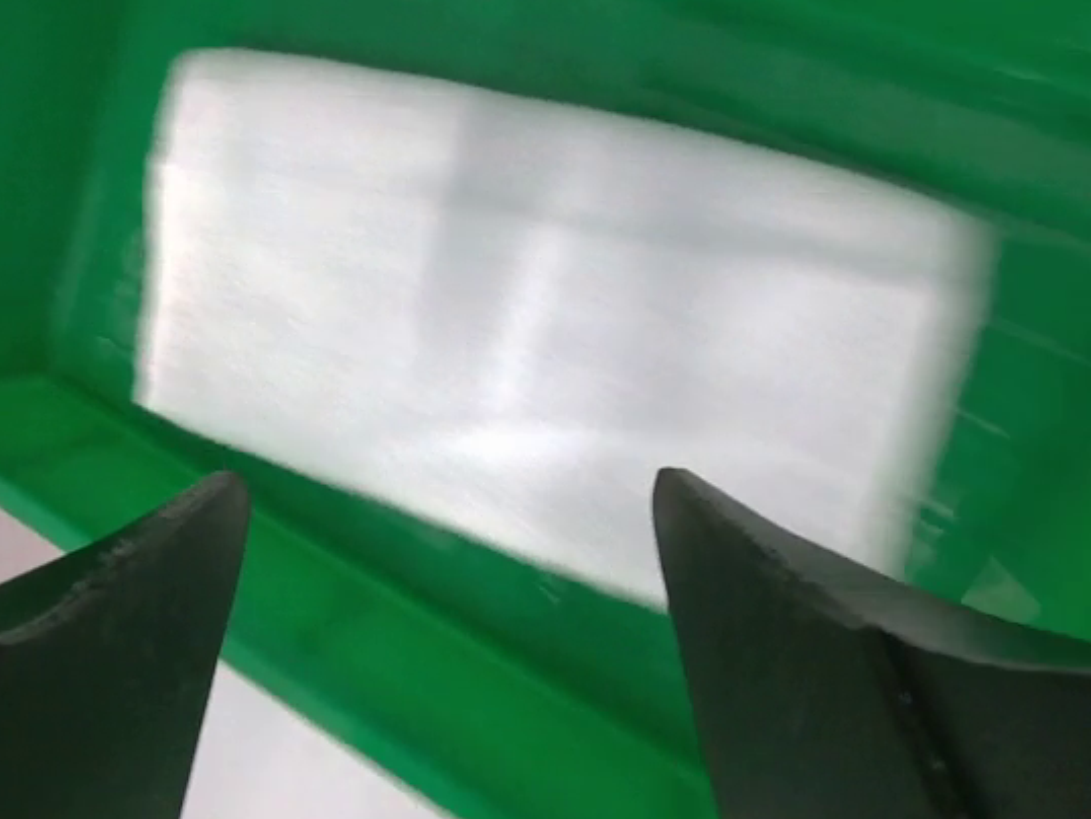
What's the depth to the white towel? The white towel sits about 224 millimeters away.
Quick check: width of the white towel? Around 125 millimeters, I'd say.
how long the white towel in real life 247 millimeters end to end.
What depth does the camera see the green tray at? Roughly 185 millimeters.
